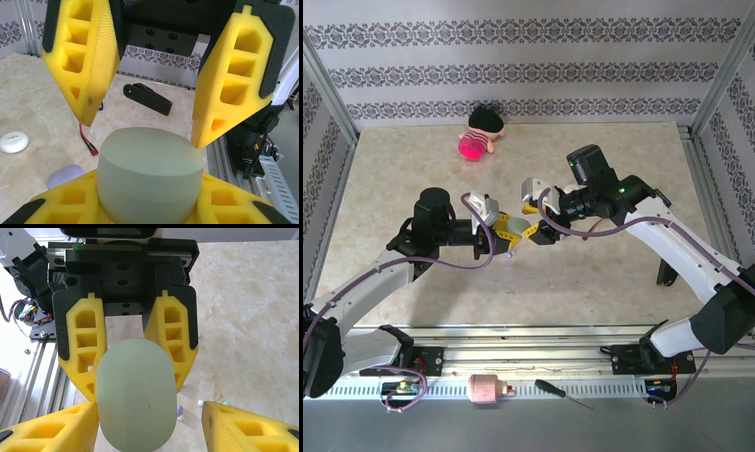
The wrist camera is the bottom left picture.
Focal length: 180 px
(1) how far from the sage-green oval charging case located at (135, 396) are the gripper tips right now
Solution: 1.6 cm
